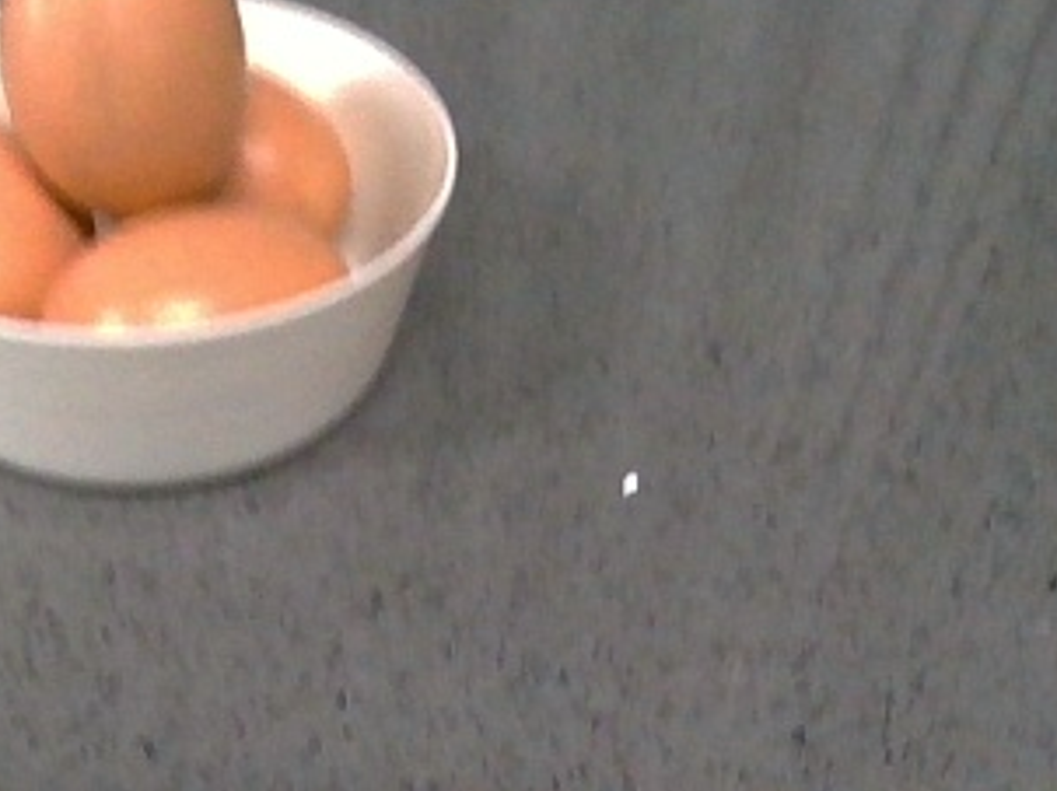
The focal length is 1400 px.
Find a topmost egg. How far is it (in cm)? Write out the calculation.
Position in the image: (117, 12)
Edges: (1, 50), (243, 50)
Size in the image = 243 - 1 = 242 px
Actual size ≈ 4.1 cm
Distance from the camera = focal length · actual size / size in the image = 1400 · 4.1 / 242 = 23.7 cm
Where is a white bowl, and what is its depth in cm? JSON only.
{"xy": [117, 411], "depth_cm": 23.1}
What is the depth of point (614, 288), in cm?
31.1
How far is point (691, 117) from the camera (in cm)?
36.6
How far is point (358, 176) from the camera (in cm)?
28.4
